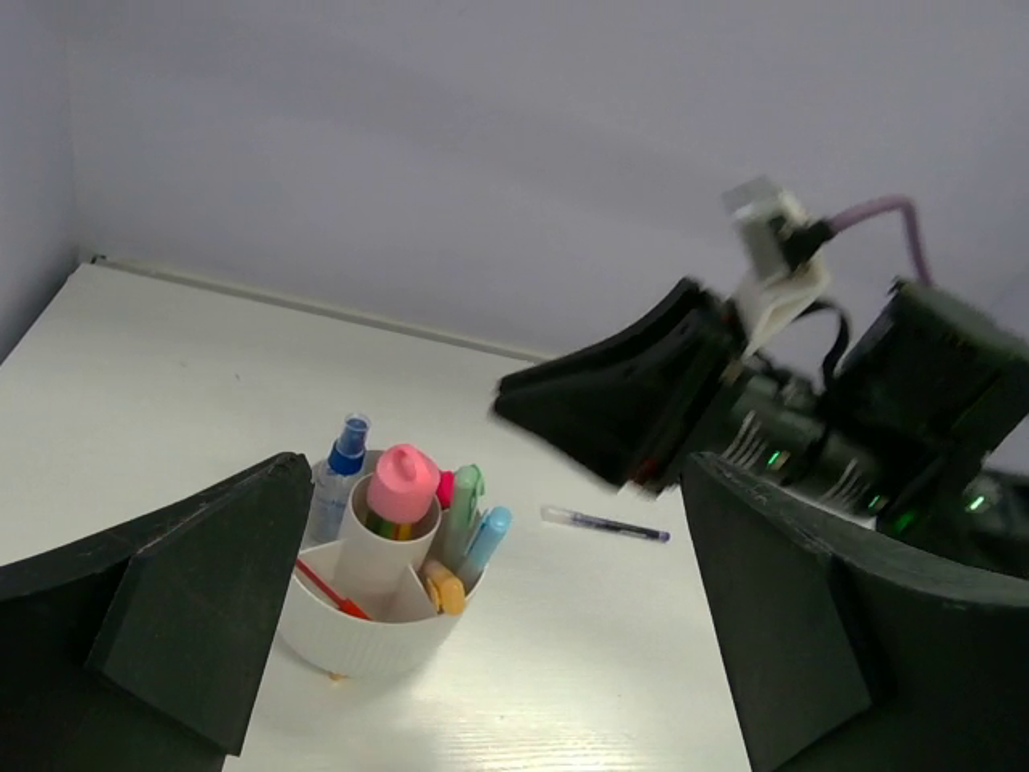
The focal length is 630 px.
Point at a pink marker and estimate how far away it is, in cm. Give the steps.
Location: (404, 480)
Edges: (382, 536), (417, 450)
Size in pixels = √((417 - 382)² + (536 - 450)²) = 93 px
True size ≈ 6.3 cm
Distance from the camera = focal length × true size / size in pixels = 630 × 6.3 / 93 = 42.7 cm
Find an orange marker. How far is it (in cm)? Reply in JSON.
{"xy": [438, 587], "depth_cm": 39.0}
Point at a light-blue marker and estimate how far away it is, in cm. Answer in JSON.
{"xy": [489, 526], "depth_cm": 40.1}
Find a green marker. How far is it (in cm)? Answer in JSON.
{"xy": [467, 491], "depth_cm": 43.1}
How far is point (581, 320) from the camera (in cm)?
85.3
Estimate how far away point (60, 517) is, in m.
0.44
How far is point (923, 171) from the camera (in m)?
0.78
